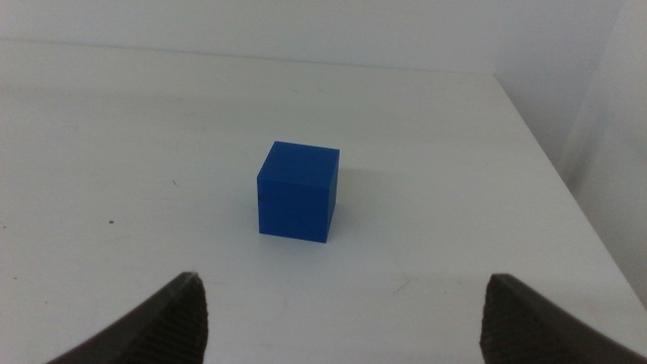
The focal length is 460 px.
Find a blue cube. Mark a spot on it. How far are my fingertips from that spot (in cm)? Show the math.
Where the fingertips would meet: at (345, 307), depth ~ 11.9 cm
Blue cube: at (297, 175), depth ~ 30.4 cm
Forward = object depth - fingertip depth = 30.4 - 11.9 = 18.5 cm
Right of the fingertips ~ -2.0 cm
Down from the fingertips ~ -3.8 cm
Distance = sqrt(forward**2 + right**2 + down**2) = sqrt(18.5**2 + (-2.0)**2 + (-3.8)**2) = 19.0 cm
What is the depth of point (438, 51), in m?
0.601
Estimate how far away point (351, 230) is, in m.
0.339
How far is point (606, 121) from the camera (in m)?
0.580
